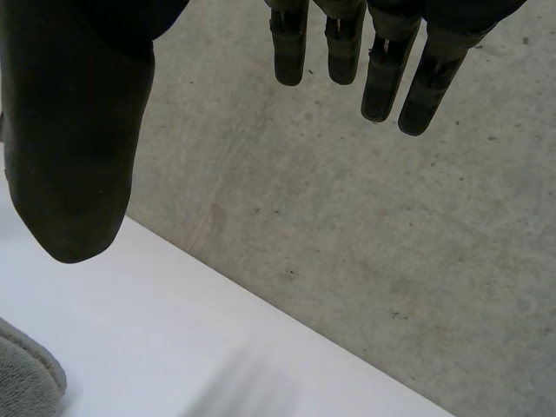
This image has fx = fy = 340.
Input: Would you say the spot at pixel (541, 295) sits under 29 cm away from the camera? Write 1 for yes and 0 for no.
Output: 0
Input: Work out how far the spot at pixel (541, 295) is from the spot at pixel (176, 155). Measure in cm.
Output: 69.8 cm
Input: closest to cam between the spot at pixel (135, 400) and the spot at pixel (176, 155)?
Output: The spot at pixel (135, 400)
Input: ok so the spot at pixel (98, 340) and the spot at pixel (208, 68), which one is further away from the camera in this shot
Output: The spot at pixel (208, 68)
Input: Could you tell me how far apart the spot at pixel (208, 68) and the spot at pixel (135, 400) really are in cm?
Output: 57.1 cm
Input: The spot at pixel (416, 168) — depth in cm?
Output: 58.3 cm
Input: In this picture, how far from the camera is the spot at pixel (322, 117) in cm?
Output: 61.9 cm
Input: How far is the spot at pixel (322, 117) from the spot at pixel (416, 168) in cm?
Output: 18.6 cm
